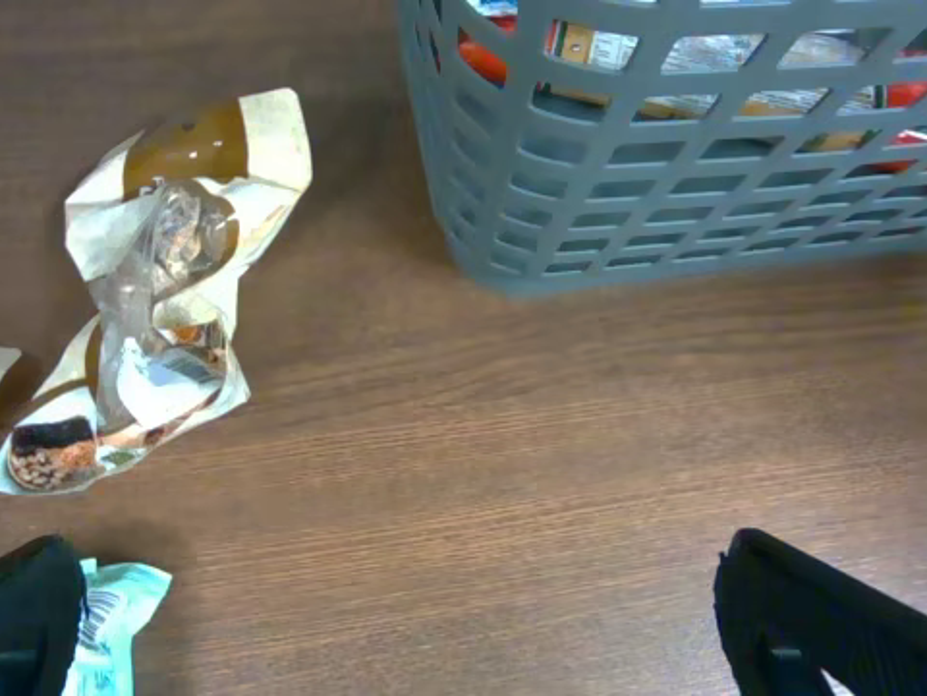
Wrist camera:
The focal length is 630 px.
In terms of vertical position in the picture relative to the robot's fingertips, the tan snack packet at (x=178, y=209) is further up.
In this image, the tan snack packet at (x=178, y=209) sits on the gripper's left.
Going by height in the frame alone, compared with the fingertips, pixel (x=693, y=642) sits lower.
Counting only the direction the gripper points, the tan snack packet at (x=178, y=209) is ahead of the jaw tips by 0.22 metres.
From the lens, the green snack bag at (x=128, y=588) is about 0.26 metres away.
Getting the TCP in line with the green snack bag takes 0.12 metres to the left and 0.13 metres down.
